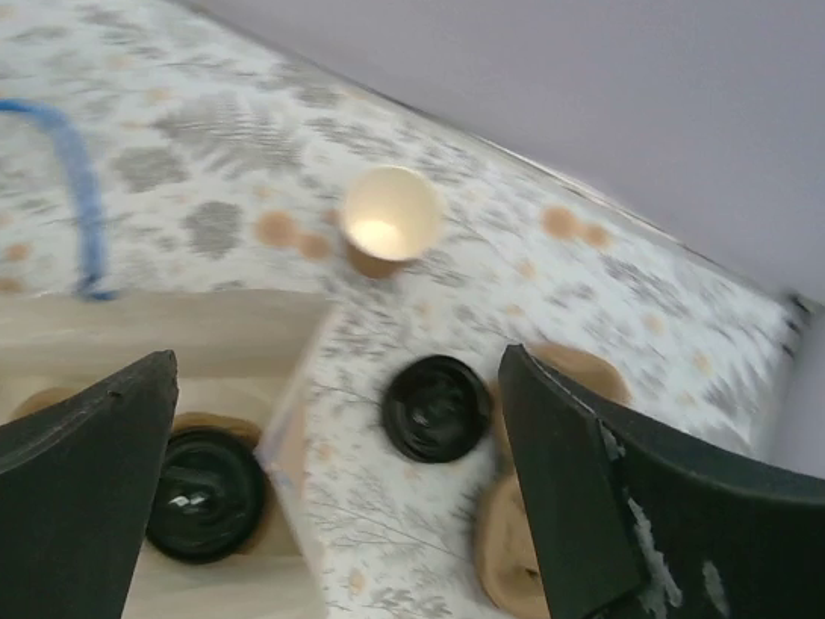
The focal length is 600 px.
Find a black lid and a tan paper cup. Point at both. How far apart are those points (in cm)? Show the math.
Black lid: pixel (436, 403), depth ≈ 51.3 cm
Tan paper cup: pixel (392, 212), depth ≈ 55.1 cm
Difference across the image ≈ 17.3 cm
Depth difference = 55.1 − 51.3 = 3.8 cm
Distance = √(difference across the image² + depth difference²) = √(17.3² + 3.8²) = 17.7 cm
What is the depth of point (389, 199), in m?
0.539
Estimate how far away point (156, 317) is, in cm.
29.7
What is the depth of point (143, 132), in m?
0.597
